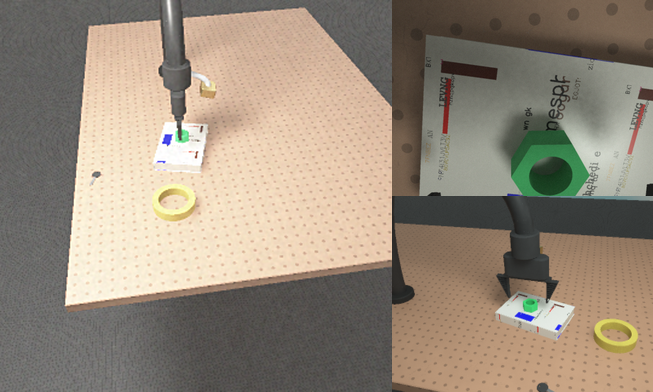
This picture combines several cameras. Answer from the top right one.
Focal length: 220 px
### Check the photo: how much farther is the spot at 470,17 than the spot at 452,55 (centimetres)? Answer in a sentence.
Behind the spot at 452,55, at a greater camera distance, sits the spot at 470,17, by 2.1 cm.

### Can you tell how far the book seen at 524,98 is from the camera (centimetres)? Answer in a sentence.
The distance from the camera to the book seen at 524,98 is 13.4 cm.

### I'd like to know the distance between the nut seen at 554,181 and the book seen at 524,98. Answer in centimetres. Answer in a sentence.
A straight line from the nut seen at 554,181 to the book seen at 524,98 would be 5.5 cm long.

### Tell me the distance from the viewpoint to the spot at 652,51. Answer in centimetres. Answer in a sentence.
The scene depth at the spot at 652,51 is 15.8 cm.

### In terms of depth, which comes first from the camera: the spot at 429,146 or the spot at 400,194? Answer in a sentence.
Of the two, the spot at 429,146 and the spot at 400,194, the one nearest the camera is the spot at 429,146.

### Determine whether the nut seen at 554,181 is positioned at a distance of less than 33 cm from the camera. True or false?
true

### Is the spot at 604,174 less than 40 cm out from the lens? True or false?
true

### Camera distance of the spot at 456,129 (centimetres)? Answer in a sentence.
The spot at 456,129 lies at roughly 13.6 cm from the camera.

